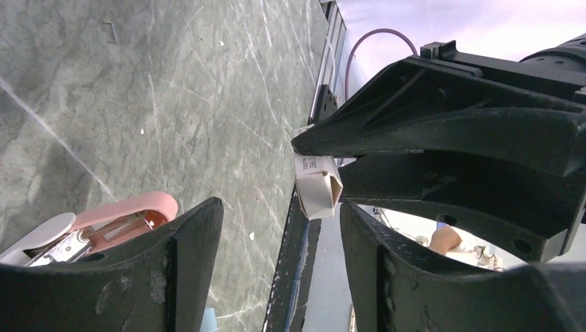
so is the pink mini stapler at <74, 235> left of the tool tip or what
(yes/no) Yes.
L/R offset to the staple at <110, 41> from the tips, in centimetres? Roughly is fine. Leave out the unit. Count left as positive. 12
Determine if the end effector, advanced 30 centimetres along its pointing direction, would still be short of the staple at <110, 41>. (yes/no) No.
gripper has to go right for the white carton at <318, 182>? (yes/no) Yes.
